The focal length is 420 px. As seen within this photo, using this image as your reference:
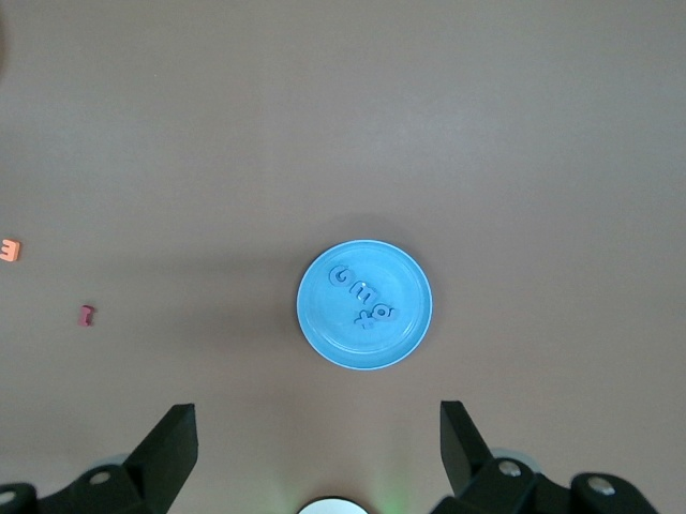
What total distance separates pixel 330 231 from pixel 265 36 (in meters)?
0.285

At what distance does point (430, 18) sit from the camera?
0.560m

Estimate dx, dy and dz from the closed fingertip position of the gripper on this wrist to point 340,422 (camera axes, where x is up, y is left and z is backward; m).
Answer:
(-0.204, -0.002, -0.503)

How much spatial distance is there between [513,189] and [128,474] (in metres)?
0.594

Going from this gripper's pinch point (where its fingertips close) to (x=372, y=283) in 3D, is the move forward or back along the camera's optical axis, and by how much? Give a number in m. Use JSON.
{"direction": "forward", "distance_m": 0.456}

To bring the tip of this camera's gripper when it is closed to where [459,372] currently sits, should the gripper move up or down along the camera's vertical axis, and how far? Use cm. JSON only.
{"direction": "down", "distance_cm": 11.7}

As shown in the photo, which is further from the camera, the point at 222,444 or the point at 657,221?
the point at 222,444

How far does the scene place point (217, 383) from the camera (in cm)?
66.0

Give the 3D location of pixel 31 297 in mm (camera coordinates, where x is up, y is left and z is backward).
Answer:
(-60, 490, -641)

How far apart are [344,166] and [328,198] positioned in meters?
0.052

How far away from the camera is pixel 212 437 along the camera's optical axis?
26.65 inches

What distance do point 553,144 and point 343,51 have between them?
0.323 meters

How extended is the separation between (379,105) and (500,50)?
7.04 inches

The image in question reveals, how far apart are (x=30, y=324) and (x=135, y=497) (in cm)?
71.4

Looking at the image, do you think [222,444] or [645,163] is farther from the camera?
[222,444]

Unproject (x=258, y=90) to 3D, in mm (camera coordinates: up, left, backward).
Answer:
(237, 122, -581)

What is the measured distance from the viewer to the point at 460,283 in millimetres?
622

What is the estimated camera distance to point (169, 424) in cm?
13.2

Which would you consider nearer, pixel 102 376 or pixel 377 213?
pixel 377 213

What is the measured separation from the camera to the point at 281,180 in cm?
60.2

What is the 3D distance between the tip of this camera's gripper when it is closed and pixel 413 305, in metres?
0.469

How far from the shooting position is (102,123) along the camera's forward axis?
1.947ft

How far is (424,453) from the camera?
672 millimetres

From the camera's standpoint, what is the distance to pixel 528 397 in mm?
651

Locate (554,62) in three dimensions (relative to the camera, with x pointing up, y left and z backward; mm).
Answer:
(270, -288, -566)
